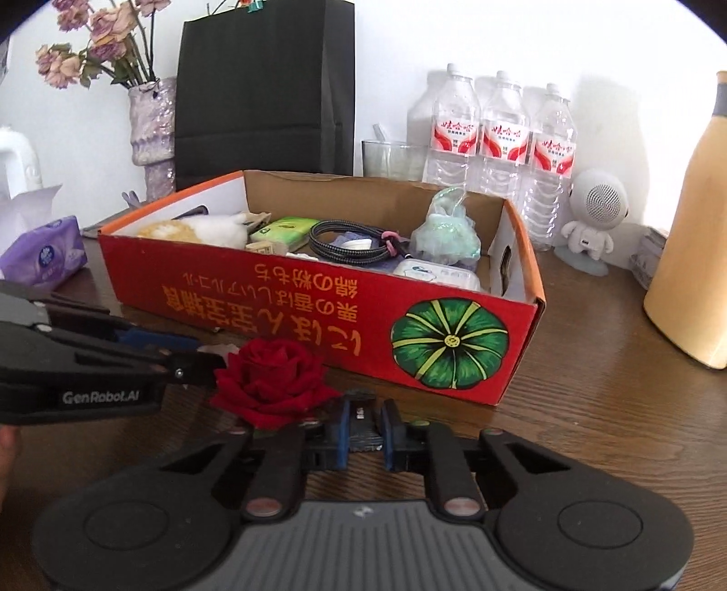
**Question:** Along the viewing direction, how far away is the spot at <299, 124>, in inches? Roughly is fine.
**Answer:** About 13 inches

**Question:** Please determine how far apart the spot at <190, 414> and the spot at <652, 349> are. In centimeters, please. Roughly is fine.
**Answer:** About 37 centimeters

